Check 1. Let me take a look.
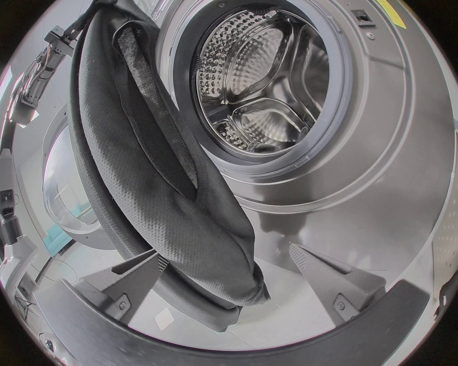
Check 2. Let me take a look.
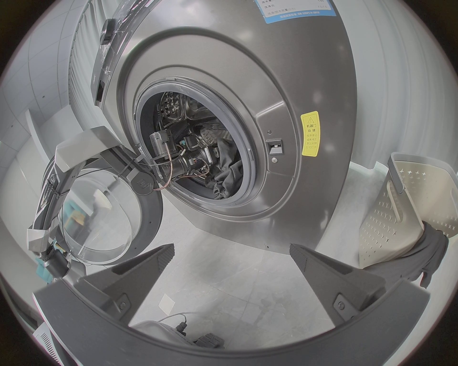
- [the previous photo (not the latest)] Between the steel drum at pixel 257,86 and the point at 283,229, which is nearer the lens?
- the point at 283,229
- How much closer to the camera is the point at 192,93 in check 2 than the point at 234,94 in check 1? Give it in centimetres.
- 30.5 centimeters
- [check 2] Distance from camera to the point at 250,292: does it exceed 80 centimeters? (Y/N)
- N
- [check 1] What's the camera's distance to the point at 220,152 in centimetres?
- 28.0 centimeters
